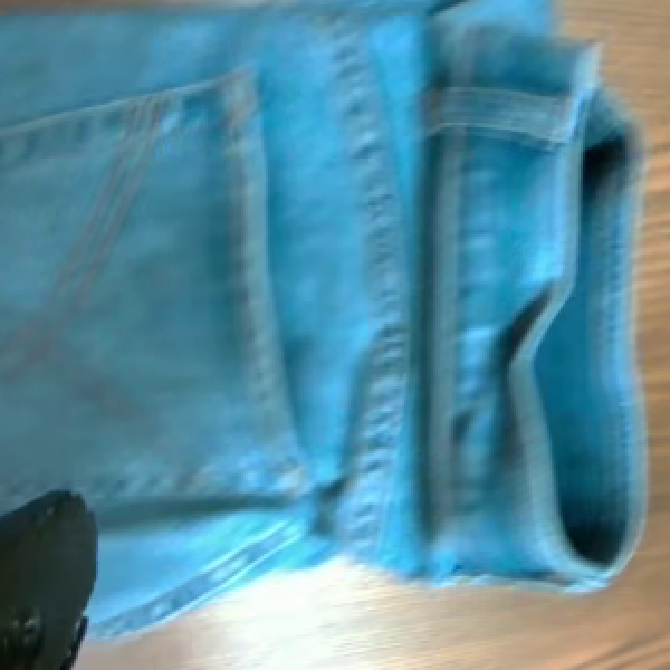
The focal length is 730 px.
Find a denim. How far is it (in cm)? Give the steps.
Pixel: (253, 217)
Edges: (222, 5), (263, 573)
Size in pixels = sqrt((263 - 222)^2 + (573 - 5)^2) = 569 px
Physical size ≈ 18.9 cm
Distance from the camera = focal length * physical size / size in pixels = 730 * 18.9 / 569 = 24.2 cm
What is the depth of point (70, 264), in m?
0.22
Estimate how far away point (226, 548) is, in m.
0.24
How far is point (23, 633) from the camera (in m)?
0.08
